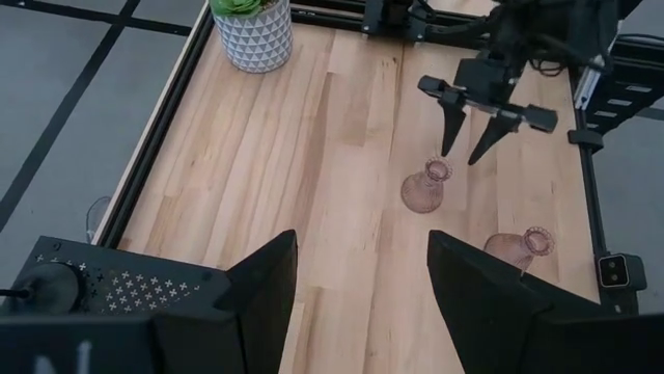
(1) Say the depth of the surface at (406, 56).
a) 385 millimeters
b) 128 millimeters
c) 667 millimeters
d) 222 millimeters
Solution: c)
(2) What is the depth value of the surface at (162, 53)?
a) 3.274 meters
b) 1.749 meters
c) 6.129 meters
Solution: b)
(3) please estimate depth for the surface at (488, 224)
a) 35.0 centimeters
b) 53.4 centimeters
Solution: b)
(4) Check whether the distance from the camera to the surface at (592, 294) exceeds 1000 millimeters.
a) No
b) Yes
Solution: a)
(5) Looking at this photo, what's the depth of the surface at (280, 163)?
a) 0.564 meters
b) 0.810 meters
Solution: a)
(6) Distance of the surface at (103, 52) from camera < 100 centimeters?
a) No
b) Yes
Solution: a)
